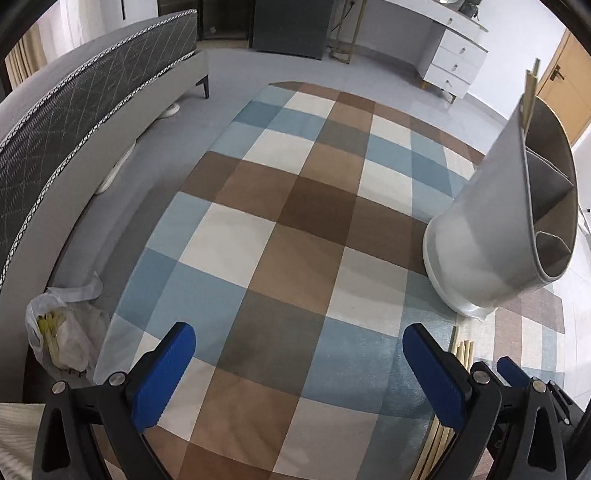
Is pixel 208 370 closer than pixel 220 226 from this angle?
Yes

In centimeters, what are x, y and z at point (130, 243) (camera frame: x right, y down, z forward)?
(-43.8, 0.1, 55.0)

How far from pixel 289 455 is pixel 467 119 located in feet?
6.49

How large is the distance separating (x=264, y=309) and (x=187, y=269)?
0.07m

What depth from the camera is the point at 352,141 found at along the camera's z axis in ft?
0.95

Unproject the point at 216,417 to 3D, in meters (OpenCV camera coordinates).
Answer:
(-0.055, 0.121, 0.130)

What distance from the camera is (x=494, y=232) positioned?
0.398ft

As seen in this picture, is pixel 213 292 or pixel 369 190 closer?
pixel 213 292

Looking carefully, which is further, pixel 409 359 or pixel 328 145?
pixel 328 145

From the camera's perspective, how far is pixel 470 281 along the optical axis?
0.15 m

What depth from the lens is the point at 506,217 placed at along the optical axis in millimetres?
109

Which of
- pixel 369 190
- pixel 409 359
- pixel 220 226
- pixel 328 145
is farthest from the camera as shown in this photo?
pixel 328 145

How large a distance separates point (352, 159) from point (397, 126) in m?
0.14

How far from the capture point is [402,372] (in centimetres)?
15.9

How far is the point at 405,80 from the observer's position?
1.40 m

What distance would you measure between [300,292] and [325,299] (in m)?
0.02

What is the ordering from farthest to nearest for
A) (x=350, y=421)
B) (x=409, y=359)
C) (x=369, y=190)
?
(x=369, y=190), (x=350, y=421), (x=409, y=359)

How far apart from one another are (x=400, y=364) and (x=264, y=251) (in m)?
0.14

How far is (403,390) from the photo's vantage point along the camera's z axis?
15.2cm

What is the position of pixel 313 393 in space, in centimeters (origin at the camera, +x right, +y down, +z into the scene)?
(1.2, 10.6, 14.7)

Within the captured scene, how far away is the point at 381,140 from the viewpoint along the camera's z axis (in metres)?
0.30

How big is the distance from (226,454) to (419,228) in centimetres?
26.5

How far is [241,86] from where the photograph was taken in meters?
1.00
